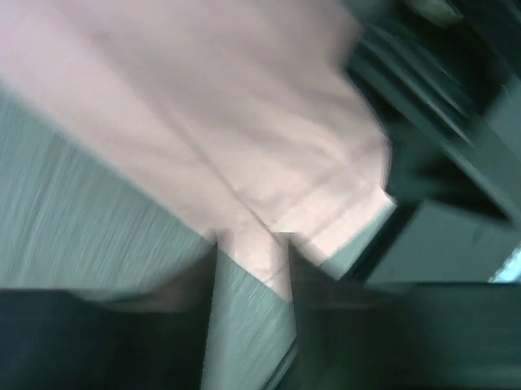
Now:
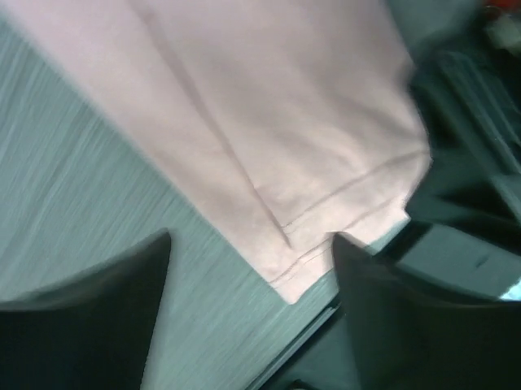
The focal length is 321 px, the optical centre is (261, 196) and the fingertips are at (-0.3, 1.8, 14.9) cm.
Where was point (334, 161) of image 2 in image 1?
[310, 153]
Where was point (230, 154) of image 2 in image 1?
[205, 161]
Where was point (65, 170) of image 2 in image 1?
[47, 198]
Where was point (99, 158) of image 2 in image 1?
[79, 183]
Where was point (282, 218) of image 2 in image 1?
[267, 218]
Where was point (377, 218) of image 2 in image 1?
[364, 205]
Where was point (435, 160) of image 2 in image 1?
[392, 140]
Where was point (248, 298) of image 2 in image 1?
[247, 300]
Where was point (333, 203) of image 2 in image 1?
[317, 195]
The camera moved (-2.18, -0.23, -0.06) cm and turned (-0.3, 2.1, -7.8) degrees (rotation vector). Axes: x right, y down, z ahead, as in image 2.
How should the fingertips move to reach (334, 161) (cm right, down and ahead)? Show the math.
Match in image 1: (310, 153)
Lens distortion: small
With the camera's turn undone = (310, 153) rotated by (0.3, -2.1, 7.8) degrees = (304, 158)
Disparity in x = 304 - 334 = -30 px
Pixels from centre = 304 - 261 = 43 px
Depth = (focal length * move right - pixels from centre * move ahead) / disparity = (321 * (-2.18) - 43 * (-0.06)) / (-30) = (-699.78 - (-2.58)) / (-30) = -697.2 / (-30) = 23.2 cm
Right of the camera = (x - centre x) * depth / focal length = (334 - 261) * 23.2 / 321 = 5.3 cm
Down from the camera = (y - centre y) * depth / focal length = (161 - 196) * 23.2 / 321 = -2.5 cm
Offset = (right, down, depth) - fingertips = (5.3, -2.5, 23.2) - (-0.3, 1.8, 14.9) = (5.6, -4.3, 8.3) cm
Between the fingers? no
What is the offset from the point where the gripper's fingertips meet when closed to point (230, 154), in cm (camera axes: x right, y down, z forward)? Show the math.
Match in image 1: (205, 161)
Lens distortion: small
With the camera's turn undone = (205, 161) rotated by (0.3, -2.1, 7.8) degrees = (198, 151)
Disparity in x = 198 - 230 = -32 px
Pixels from centre = 198 - 261 = -63 px
Depth = (focal length * move right - pixels from centre * move ahead) / disparity = (321 * (-2.18) - (-63) * (-0.06)) / (-32) = (-699.78 - 3.78) / (-32) = -703.56 / (-32) = 22.0 cm
Right of the camera = (x - centre x) * depth / focal length = (230 - 261) * 22.0 / 321 = -2.1 cm
Down from the camera = (y - centre y) * depth / focal length = (154 - 196) * 22.0 / 321 = -2.9 cm
Offset = (right, down, depth) - fingertips = (-2.1, -2.9, 22.0) - (-0.3, 1.8, 14.9) = (-1.8, -4.7, 7.1) cm
Between the fingers? no
